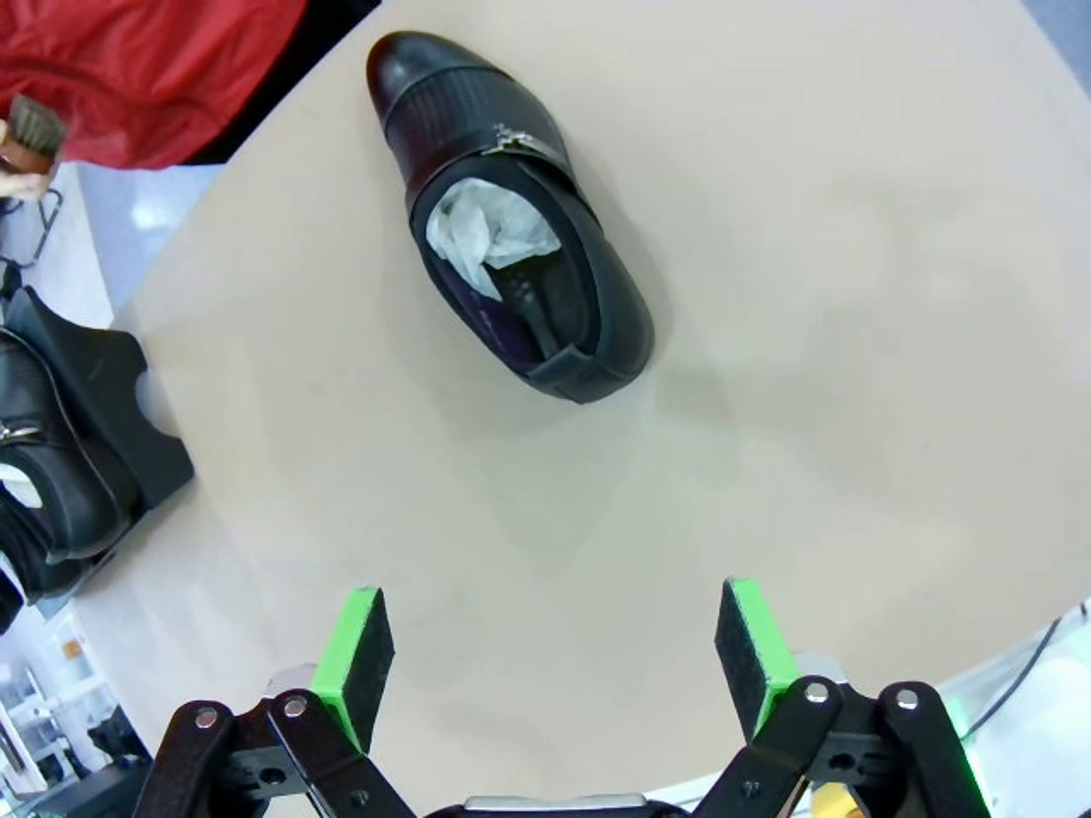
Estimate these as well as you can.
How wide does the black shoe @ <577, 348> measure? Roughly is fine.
Maybe 9 cm.
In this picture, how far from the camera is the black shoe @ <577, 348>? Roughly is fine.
Looks like 28 cm.
